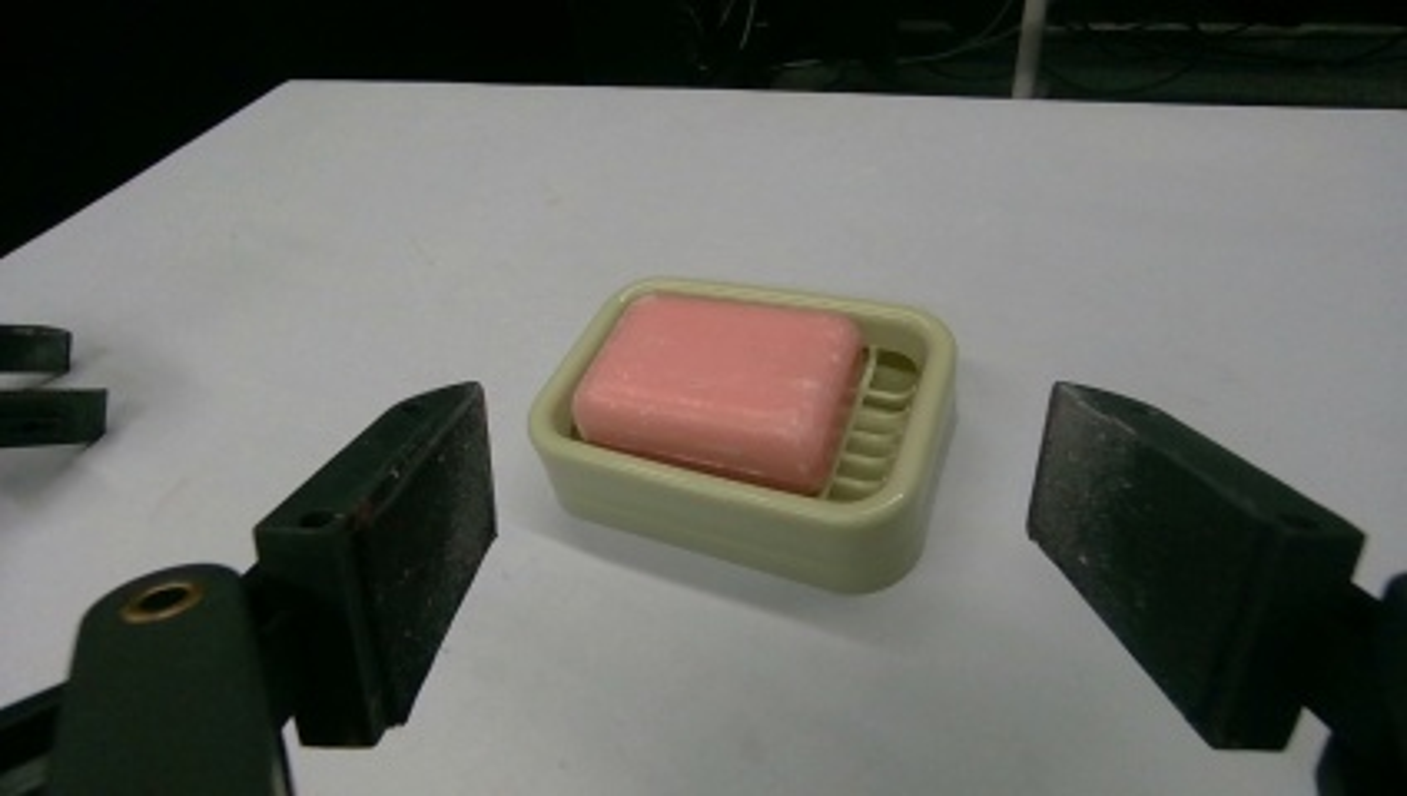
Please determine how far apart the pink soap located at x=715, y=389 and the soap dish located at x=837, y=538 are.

About 53mm apart.

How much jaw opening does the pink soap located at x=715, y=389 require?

I'd say 76mm.

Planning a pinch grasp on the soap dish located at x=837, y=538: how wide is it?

Around 122mm, I'd say.

